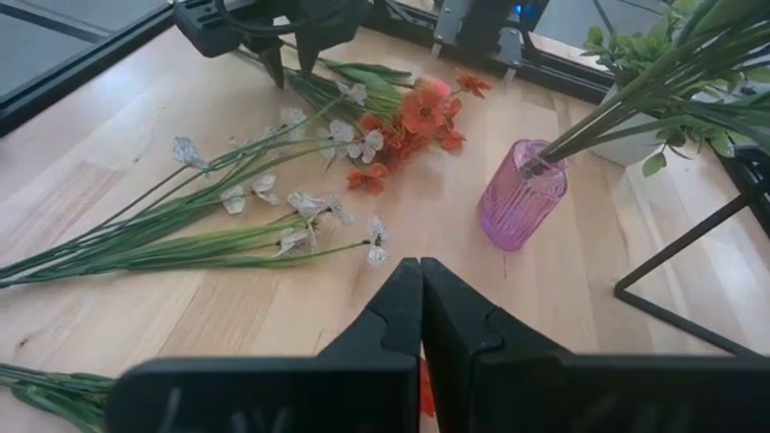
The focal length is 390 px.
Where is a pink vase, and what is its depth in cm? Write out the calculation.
Position in the image: (522, 196)
Edges: (495, 173), (548, 214)
Size in the image = sqrt((548 - 495)**2 + (214 - 173)**2) = 67 px
Real size ~ 4.9 cm
Distance from the camera = focal length * real size / size in the image = 390 * 4.9 / 67 = 28.5 cm
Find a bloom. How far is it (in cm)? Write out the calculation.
Position in the image: (367, 181)
Edges: (350, 172), (382, 180)
Size in the image = sqrt((382 - 350)**2 + (180 - 172)**2) = 33 px
Real size ~ 2.9 cm
Distance from the camera = focal length * real size / size in the image = 390 * 2.9 / 33 = 34.3 cm
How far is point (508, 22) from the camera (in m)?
0.516
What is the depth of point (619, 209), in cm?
40.2
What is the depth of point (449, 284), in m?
0.086
